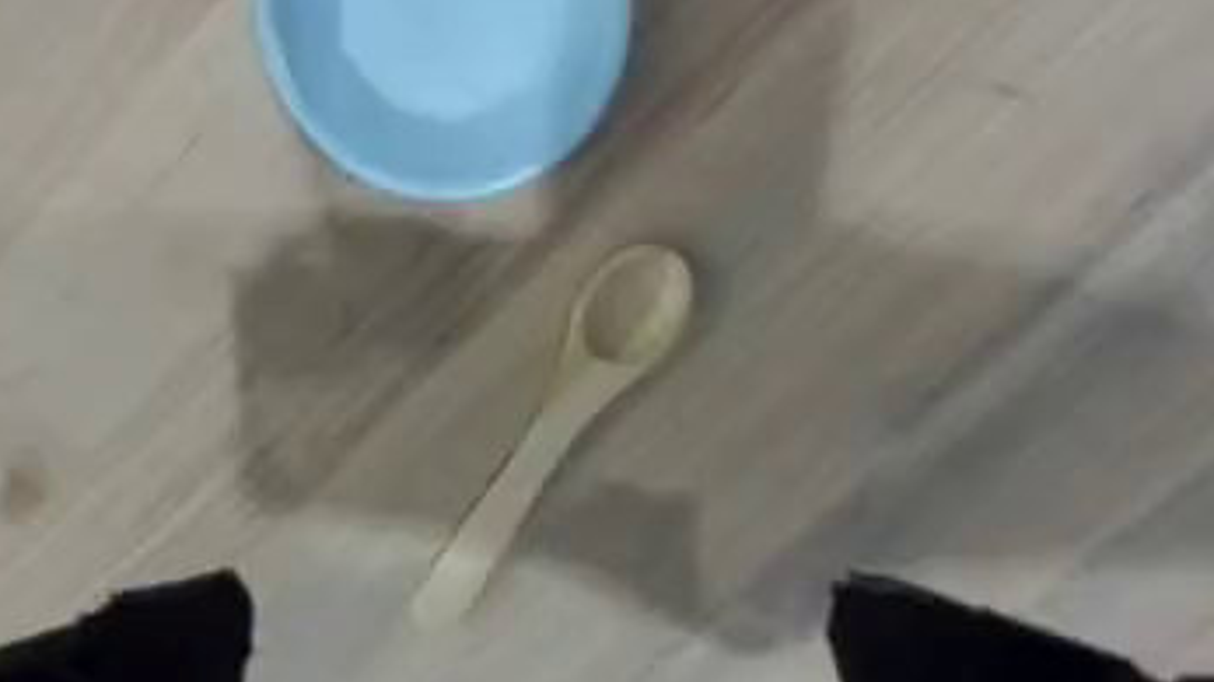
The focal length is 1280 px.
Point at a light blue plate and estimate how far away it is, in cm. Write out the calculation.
Position in the image: (439, 12)
Endpoints: (267, 55), (624, 55)
Apparent size = 624 - 267 = 357 px
True size ≈ 7.6 cm
Distance from the camera = focal length × true size / apparent size = 1280 × 7.6 / 357 = 27.2 cm
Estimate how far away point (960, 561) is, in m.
0.32
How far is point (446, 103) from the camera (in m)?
0.28
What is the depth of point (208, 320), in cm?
30.5
